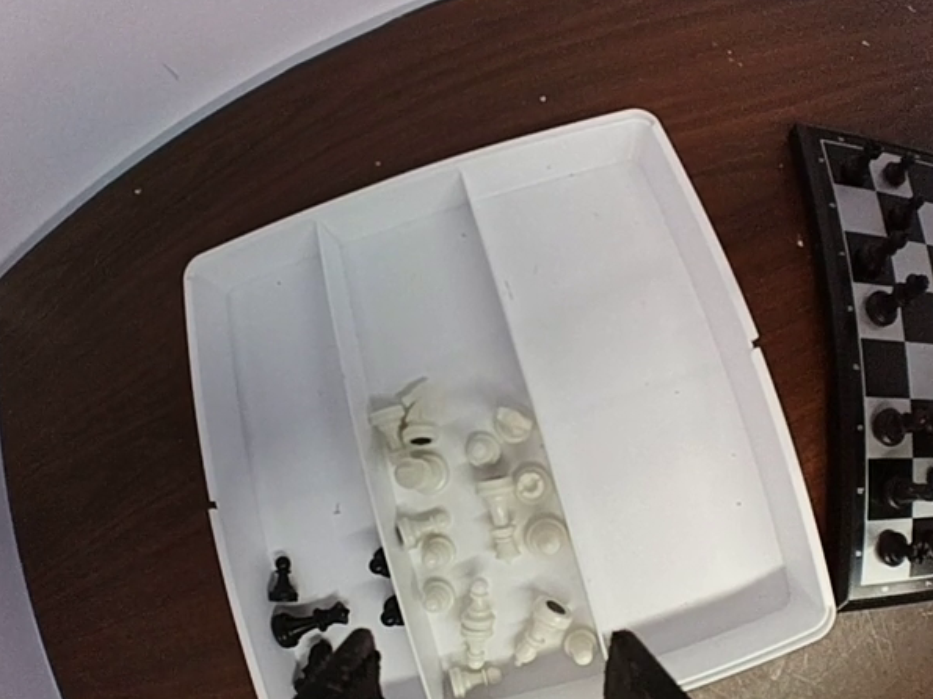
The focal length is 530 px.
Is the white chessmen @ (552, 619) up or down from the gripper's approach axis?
Down
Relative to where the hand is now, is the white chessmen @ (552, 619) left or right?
Right
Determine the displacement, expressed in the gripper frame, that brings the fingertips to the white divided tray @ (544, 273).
Right 27 millimetres, up 28 millimetres and forward 207 millimetres
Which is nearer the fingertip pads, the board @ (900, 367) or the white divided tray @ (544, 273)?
The white divided tray
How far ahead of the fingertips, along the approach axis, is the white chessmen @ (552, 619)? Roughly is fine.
About 94 millimetres
